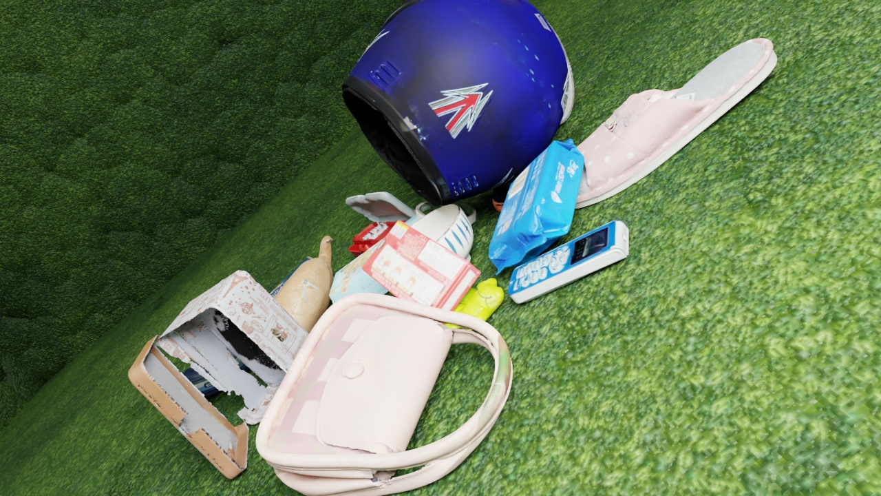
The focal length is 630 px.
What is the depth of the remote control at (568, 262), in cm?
60.9
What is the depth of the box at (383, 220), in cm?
105.8
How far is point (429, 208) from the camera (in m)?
0.89
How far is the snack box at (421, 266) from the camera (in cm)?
70.4
